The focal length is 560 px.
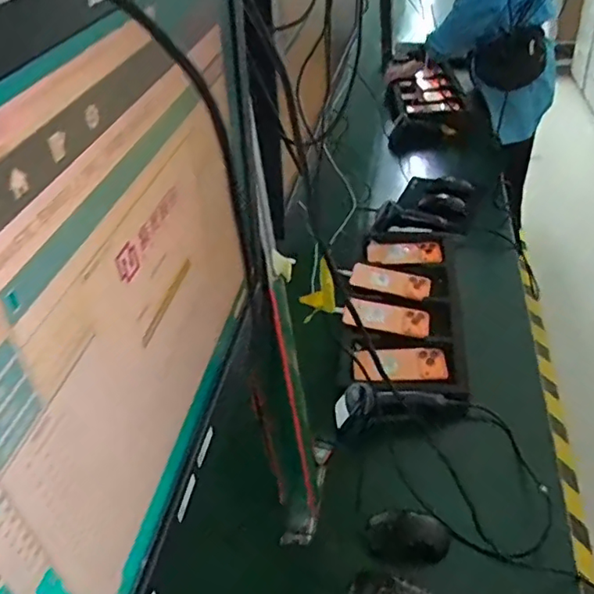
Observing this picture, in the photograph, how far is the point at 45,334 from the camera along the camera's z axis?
20.8 centimetres

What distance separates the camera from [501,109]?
1687 millimetres

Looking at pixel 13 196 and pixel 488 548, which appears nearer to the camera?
pixel 13 196

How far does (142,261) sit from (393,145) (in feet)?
5.515

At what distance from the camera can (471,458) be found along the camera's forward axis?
33.53 inches

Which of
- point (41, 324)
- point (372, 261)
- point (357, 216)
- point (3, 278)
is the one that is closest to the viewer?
point (3, 278)

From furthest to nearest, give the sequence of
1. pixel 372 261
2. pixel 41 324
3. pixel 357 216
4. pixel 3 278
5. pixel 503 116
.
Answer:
pixel 503 116
pixel 357 216
pixel 372 261
pixel 41 324
pixel 3 278

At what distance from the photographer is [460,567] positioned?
0.772 meters

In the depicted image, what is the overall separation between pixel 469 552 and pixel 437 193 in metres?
0.925

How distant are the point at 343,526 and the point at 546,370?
4.333 ft

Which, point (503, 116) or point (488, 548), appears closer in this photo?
point (488, 548)

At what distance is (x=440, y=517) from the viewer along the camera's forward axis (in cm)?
79.8

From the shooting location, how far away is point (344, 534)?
835 millimetres

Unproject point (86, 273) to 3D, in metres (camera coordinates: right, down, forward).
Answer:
(-0.085, -0.010, 0.228)

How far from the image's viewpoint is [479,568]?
0.761 m

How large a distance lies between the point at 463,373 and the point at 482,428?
0.142 meters

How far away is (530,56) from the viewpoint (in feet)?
5.121

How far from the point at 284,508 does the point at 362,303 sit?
1.438 ft

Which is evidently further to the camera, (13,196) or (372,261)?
(372,261)

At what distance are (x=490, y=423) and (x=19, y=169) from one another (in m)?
0.859

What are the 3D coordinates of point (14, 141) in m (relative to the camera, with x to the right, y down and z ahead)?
(-0.089, -0.049, 0.176)

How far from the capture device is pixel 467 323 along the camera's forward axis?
114.9 cm

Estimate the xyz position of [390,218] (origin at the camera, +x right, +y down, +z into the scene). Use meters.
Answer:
(0.224, -0.189, 1.351)
